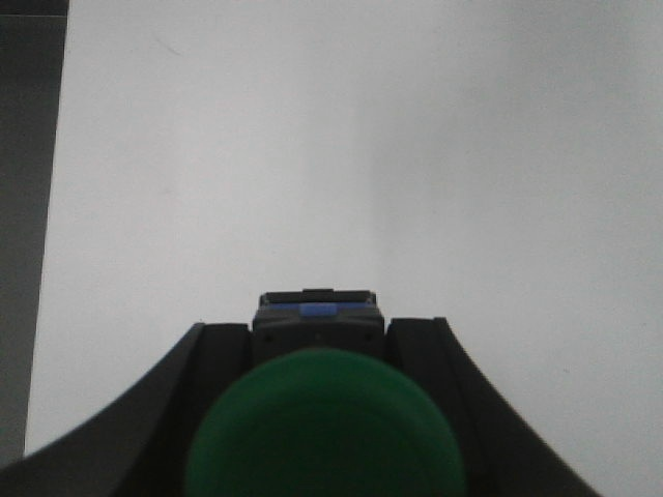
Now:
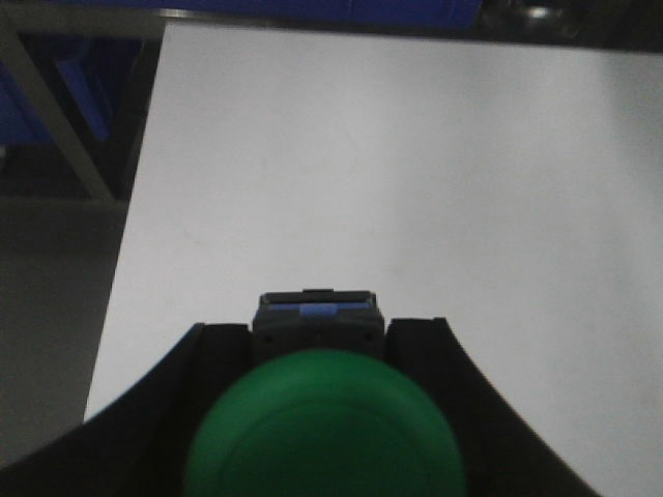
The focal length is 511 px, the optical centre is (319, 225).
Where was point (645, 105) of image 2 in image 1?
out of view
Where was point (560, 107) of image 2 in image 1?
out of view
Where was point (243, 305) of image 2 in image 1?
[246, 141]
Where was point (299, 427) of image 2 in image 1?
moved
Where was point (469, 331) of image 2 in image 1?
[568, 173]
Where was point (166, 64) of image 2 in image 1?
out of view
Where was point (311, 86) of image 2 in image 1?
out of view
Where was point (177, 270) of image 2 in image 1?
[149, 91]
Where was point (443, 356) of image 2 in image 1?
on the gripper
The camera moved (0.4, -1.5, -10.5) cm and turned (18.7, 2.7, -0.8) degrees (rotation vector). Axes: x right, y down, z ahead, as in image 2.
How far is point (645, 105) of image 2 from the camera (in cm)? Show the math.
Same point in image 1: out of view, so can't triangulate
Depth by eye ≈ 44.7 cm
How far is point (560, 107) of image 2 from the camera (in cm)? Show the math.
Same point in image 1: out of view, so can't triangulate
Depth by eye ≈ 44.1 cm
